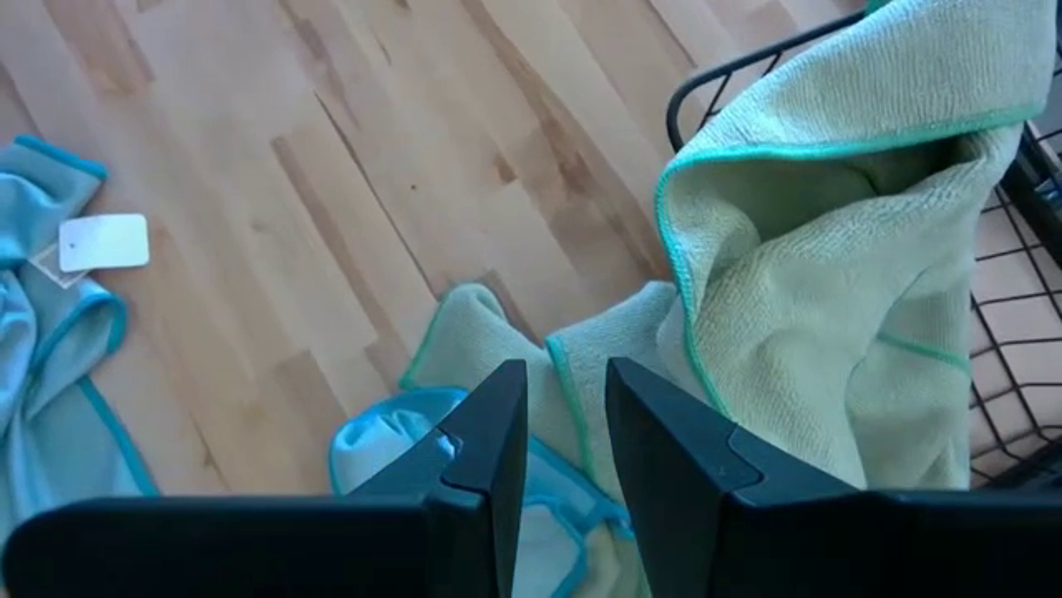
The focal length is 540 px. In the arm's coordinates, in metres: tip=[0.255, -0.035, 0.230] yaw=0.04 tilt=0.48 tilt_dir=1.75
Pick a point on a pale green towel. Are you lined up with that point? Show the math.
Pale green towel: at (832, 249)
Where the gripper would land: (573, 370)
Gap right in the image ~ 0.101 m
Gap up in the image ~ 0.048 m
Image right, in the arm's axes = (cos(yaw), sin(yaw)) = (cos(0.04), sin(0.04)) = (0.999, 0.040)
Image up, in the arm's axes = (-sin(yaw), cos(yaw)) = (-0.040, 0.999)
Move = gap right * image right + gap up * image up = 0.101 * (0.999, 0.040) + 0.048 * (-0.040, 0.999) = (0.099, 0.052) m
Goal = tip + move = (0.255, -0.035) + (0.099, 0.052) = (0.354, 0.017) m
Distance to move = sqrt(0.099**2 + 0.052**2) = 0.112 m
Lined up (within 0.02 m)? 0.112 >= 0.02, so no
